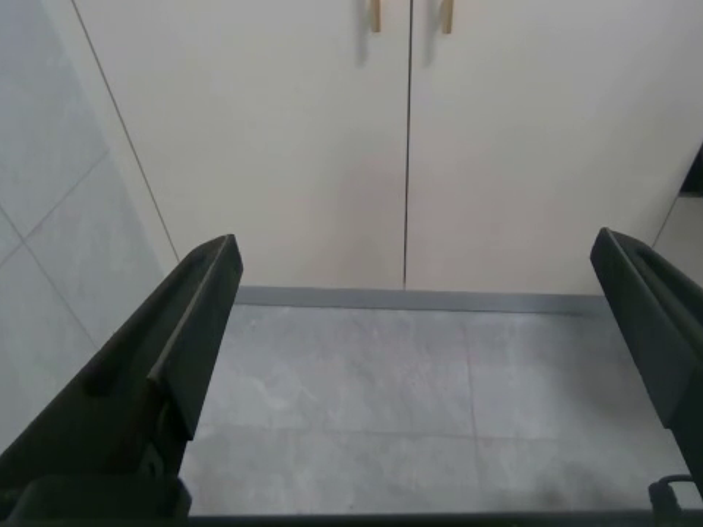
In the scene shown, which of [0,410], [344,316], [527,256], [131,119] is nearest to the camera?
[0,410]

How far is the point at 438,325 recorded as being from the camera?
3.253 feet

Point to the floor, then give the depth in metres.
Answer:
(400, 395), 0.884 metres

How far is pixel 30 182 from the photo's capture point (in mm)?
579

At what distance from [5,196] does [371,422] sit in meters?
0.626

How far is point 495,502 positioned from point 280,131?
2.153 ft

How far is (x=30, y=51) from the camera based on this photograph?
57.7cm

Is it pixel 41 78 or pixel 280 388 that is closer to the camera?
pixel 41 78

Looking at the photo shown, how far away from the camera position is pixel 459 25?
0.569 m

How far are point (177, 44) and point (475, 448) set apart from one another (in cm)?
75.6

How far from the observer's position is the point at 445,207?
76.3cm

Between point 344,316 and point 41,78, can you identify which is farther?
point 344,316

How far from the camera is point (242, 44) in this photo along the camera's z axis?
0.610 m

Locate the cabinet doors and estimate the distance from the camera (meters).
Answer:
[407, 147], 0.694 meters

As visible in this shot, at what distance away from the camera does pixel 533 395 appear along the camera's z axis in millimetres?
861

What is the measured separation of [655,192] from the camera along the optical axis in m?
0.705

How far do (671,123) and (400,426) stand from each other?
636 mm

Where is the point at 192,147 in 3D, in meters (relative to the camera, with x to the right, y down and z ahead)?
(-0.234, -0.172, 0.723)

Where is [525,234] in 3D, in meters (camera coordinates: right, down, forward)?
(0.294, -0.048, 0.790)
